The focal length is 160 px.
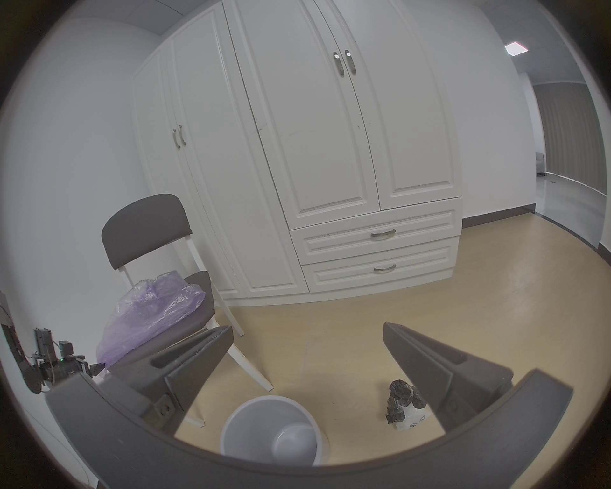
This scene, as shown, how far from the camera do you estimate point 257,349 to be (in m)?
0.695

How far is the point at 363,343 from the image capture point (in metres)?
0.597

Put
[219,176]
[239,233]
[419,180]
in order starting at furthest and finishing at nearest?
[239,233] → [219,176] → [419,180]

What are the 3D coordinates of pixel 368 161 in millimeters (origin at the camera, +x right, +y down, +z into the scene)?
(238, -314, 562)

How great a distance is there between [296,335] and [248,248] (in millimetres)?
487

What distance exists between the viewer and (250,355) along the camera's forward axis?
2.190ft

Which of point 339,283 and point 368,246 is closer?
point 368,246

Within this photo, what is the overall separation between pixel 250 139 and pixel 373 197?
550mm

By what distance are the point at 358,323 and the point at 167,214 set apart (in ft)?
3.063

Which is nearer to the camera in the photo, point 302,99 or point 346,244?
point 302,99

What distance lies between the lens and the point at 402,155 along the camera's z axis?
0.528 metres

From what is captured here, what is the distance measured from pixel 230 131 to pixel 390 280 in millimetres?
1018

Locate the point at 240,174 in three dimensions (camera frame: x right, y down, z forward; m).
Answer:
(-0.282, -0.300, 0.651)

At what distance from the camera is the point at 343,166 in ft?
1.918

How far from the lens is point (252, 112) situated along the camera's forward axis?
532mm

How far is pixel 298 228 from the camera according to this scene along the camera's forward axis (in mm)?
721

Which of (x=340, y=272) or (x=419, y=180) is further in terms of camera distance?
(x=340, y=272)

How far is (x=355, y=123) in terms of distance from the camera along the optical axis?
509 millimetres

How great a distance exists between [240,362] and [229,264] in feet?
1.871

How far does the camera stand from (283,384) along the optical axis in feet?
1.692

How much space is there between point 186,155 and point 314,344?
107.1 cm

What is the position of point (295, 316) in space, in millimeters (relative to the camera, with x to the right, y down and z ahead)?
(-57, 389, 845)

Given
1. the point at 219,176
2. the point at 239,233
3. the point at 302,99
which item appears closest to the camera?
the point at 302,99
